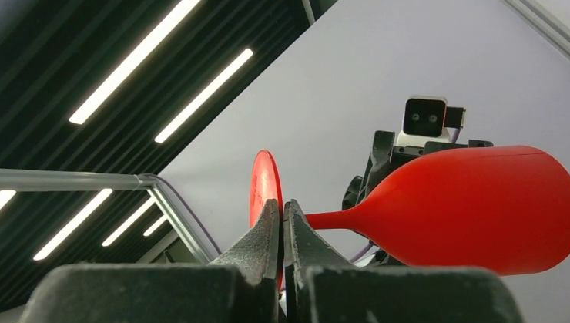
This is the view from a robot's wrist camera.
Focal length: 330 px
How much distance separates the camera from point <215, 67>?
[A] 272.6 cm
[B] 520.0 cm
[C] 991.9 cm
[A]

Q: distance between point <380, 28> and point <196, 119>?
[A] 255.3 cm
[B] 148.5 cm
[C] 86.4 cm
[A]

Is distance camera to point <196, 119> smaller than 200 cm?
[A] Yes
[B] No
[B]

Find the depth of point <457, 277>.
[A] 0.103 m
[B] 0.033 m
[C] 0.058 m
[B]

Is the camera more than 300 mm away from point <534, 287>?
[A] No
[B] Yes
[B]

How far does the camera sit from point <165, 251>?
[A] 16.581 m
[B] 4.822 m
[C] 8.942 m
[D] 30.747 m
[B]

